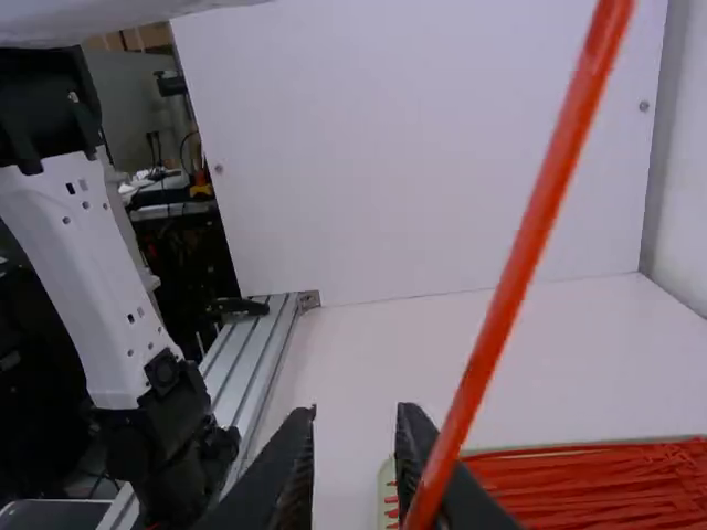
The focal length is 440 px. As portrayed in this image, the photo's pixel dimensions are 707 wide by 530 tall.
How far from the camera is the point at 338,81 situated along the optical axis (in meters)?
0.714

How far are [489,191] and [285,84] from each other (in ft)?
1.305

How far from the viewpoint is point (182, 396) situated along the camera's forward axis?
0.373 metres

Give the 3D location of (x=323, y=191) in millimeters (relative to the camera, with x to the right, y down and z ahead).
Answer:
(-57, -142, 785)

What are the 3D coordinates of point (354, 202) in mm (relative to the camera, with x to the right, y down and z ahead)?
(-2, -123, 790)

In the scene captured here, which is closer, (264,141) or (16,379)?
(264,141)

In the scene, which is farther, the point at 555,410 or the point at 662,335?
the point at 662,335

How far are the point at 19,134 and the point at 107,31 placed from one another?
0.281 ft

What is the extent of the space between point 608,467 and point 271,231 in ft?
2.067

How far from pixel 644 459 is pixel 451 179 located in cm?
50.0

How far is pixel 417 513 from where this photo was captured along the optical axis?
0.063 meters

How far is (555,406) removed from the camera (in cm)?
53.4

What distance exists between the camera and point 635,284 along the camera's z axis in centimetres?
78.2

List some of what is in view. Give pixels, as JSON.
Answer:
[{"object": "tie", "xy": [529, 232]}]

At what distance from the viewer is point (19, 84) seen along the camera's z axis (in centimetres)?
26.9

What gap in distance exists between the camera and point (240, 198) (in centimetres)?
80.1

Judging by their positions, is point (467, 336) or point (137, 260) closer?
point (467, 336)

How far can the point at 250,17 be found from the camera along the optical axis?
0.685m
